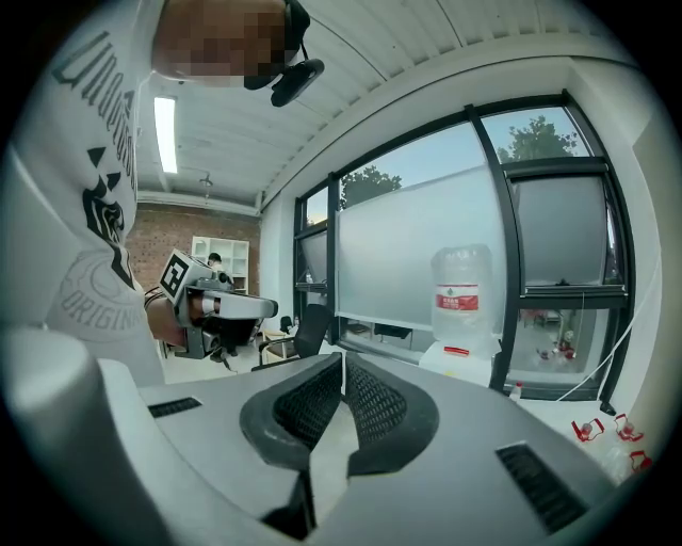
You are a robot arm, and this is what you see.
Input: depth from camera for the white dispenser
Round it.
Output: approximately 52 centimeters
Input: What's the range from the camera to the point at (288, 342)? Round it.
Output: approximately 146 centimeters
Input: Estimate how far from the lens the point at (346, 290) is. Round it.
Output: approximately 184 centimeters
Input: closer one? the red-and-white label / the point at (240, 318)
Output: the point at (240, 318)
